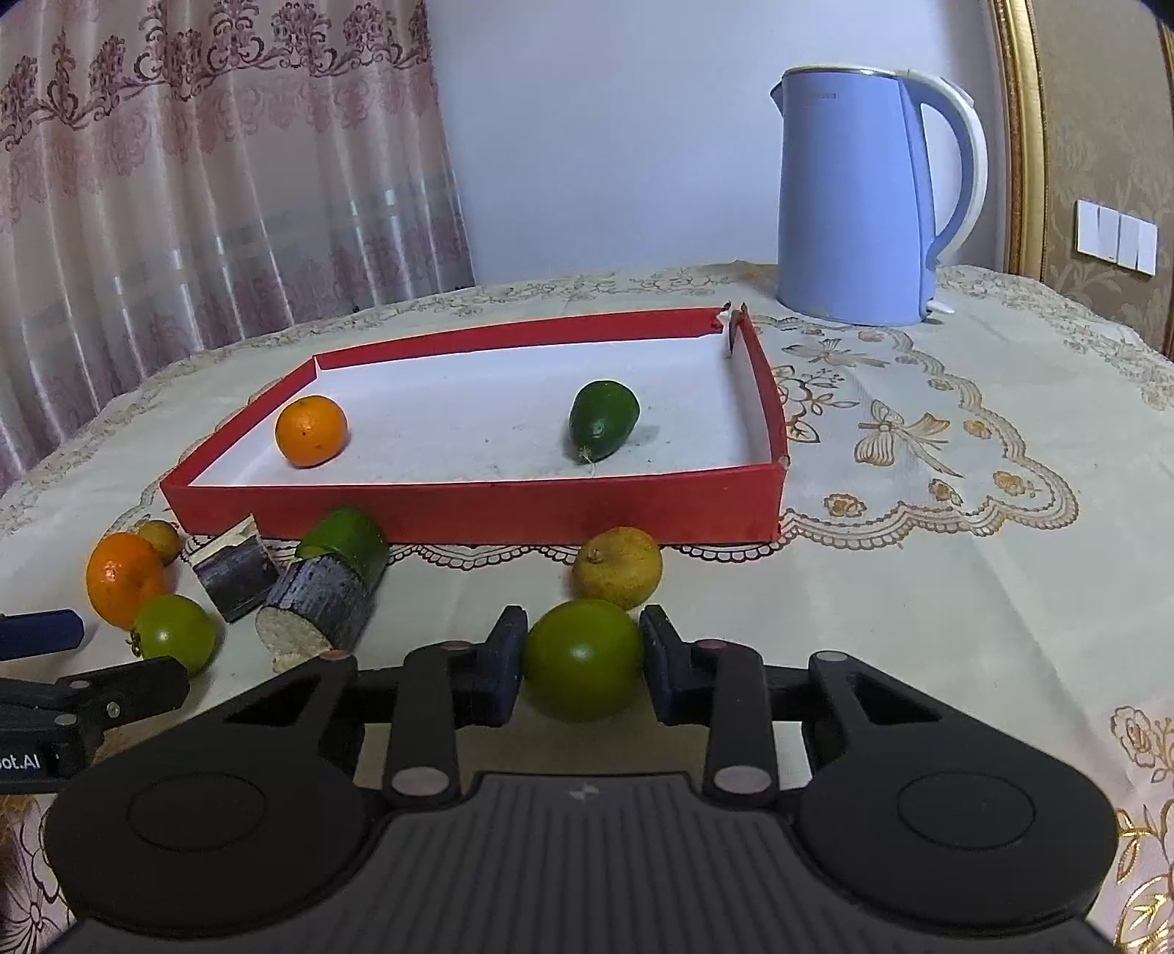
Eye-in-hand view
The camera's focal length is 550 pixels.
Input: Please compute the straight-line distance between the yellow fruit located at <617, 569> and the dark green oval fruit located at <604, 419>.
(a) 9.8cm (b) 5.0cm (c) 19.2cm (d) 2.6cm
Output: a
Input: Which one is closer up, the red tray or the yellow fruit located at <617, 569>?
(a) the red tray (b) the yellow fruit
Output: b
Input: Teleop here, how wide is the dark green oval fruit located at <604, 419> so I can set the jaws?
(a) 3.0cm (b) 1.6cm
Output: a
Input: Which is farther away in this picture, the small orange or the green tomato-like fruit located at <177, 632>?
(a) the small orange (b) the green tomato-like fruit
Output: a
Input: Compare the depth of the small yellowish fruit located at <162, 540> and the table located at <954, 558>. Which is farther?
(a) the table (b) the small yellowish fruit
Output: b
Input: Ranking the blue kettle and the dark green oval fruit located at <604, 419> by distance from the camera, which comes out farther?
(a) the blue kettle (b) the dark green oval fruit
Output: a
